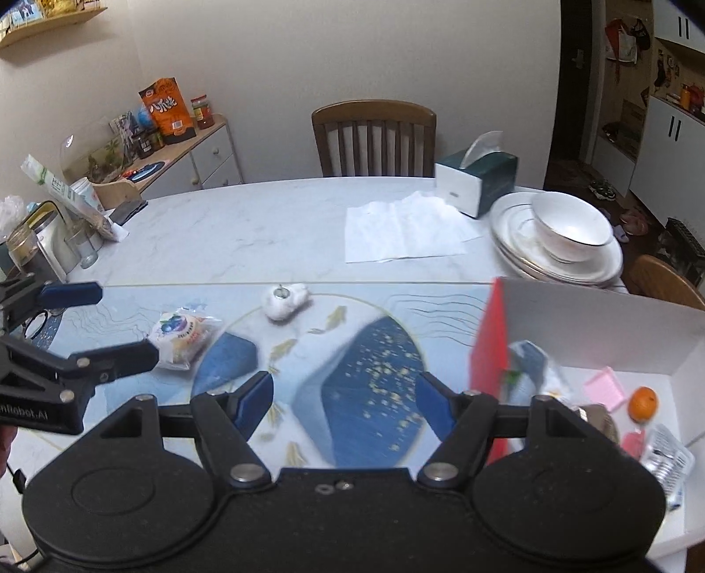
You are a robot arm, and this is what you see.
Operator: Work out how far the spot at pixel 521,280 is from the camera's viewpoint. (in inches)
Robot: 9.2 in.
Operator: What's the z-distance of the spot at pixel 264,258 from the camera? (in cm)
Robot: 46.7 cm.
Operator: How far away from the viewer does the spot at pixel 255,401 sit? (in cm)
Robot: 11.3 cm.
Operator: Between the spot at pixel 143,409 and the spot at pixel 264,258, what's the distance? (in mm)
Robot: 408 mm.
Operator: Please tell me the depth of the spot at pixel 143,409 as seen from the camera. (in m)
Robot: 0.075 m.
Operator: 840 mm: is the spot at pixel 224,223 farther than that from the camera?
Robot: Nope.
